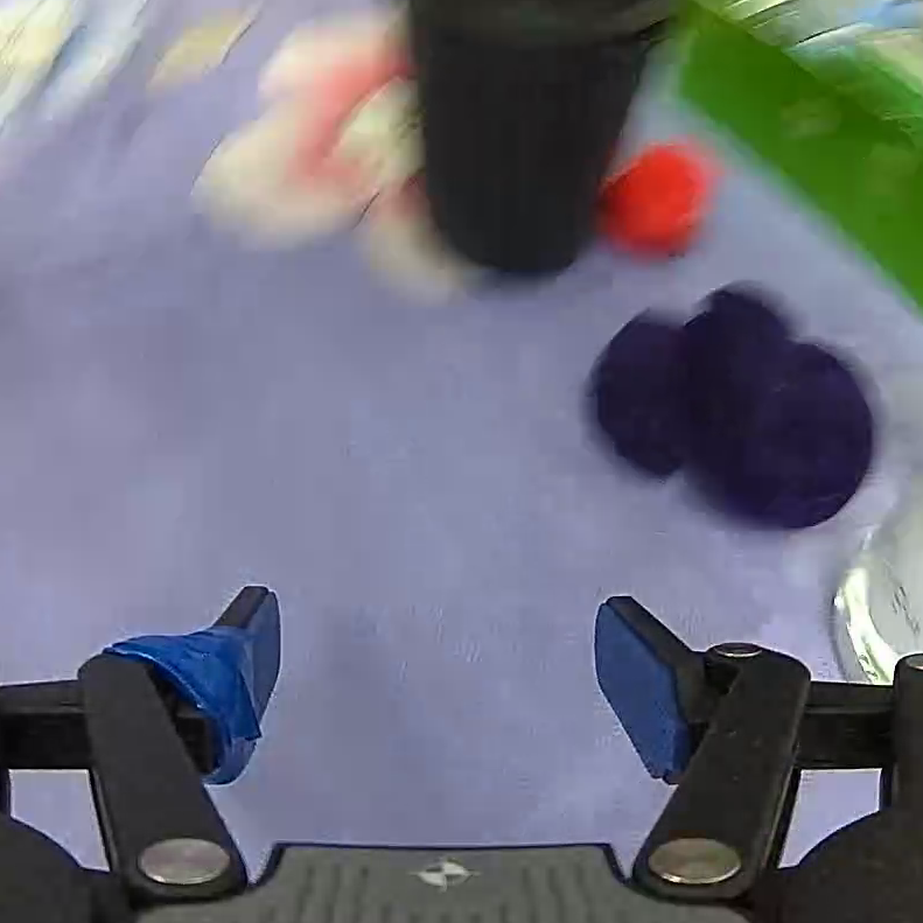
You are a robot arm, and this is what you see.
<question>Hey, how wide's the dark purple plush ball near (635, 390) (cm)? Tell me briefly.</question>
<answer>For the dark purple plush ball near (635, 390), the width is 2.8 centimeters.</answer>
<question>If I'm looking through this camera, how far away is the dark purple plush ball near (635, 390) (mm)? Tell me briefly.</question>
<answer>The camera is separated from the dark purple plush ball near (635, 390) by 256 millimeters.</answer>
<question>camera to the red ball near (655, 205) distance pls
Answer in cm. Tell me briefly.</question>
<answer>Relative to the camera, the red ball near (655, 205) sits at a depth of 28.9 centimeters.</answer>
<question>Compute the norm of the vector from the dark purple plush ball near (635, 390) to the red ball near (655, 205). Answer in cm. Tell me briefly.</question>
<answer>The dark purple plush ball near (635, 390) and the red ball near (655, 205) are 7.4 centimeters apart.</answer>
